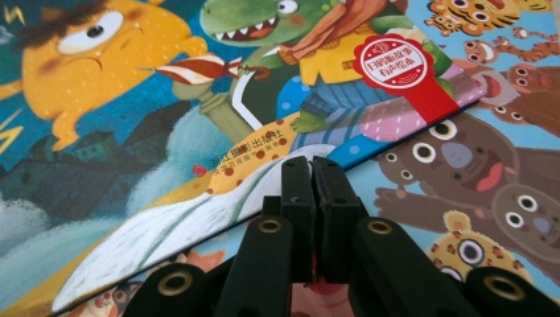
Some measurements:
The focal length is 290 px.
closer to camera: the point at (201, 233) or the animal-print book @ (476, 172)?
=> I'd say the point at (201, 233).
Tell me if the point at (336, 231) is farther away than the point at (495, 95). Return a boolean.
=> False
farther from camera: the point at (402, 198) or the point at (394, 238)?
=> That's the point at (402, 198).
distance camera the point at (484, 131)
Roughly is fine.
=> I'd say 12 cm.
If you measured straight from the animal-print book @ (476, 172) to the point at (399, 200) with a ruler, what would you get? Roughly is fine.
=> 3 cm or so.
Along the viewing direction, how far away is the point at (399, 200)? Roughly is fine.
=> 11 cm or so.
